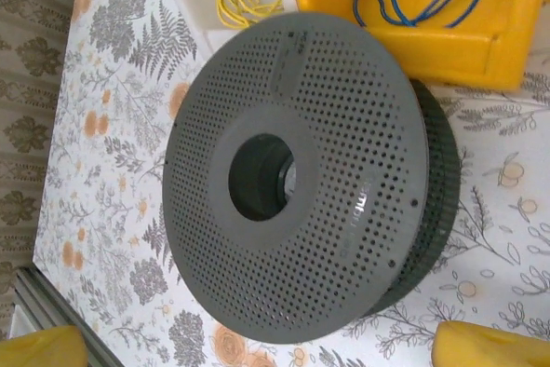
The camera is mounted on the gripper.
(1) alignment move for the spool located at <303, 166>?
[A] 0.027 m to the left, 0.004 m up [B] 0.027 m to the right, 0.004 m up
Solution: [B]
